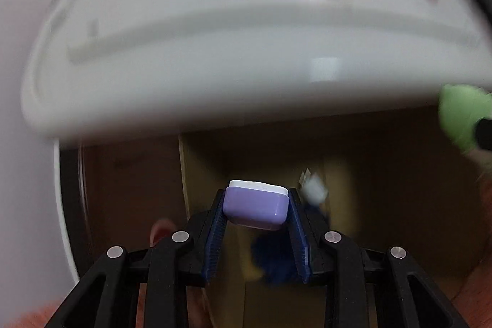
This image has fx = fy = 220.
Query: What's the actual width across the small purple jar at column 255, row 207? [mm]
Result: Probably around 31 mm.
